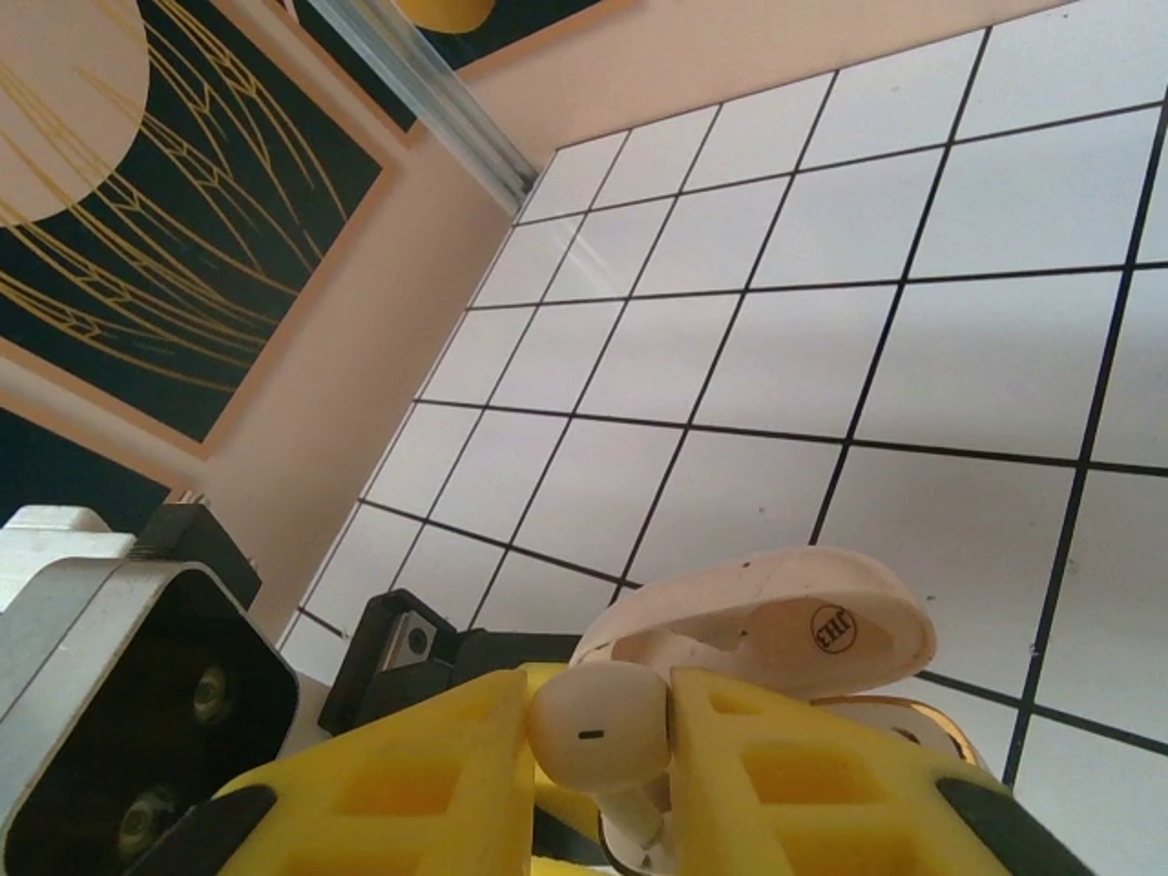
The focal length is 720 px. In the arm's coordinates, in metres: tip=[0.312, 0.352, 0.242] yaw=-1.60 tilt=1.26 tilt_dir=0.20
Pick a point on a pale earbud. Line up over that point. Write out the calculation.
Pale earbud: pixel (597, 725)
Where the gripper would land: (599, 711)
Offset right in the picture ≈ 0.004 m
Offset up in the picture ≈ -0.005 m
Picture right, in the arm's axes = (cos(yaw), sin(yaw)) = (cos(-1.60), sin(-1.60)) = (-0.029, -1.000)
Picture up, in the arm's axes = (-sin(yaw), cos(yaw)) = (1.000, -0.029)
Move = offset right * picture right + offset up * picture up = 0.004 * (-0.029, -1.000) + (-0.005) * (1.000, -0.029) = (-0.005, -0.004) m
New position = tip + move = (0.312, 0.352) + (-0.005, -0.004) = (0.307, 0.348) m
Length of the move = sqrt((-0.005)^2 + (-0.004)^2) = 0.006 m
Lined up before the move (within 0.02 m)? 0.006 < 0.02, so yes
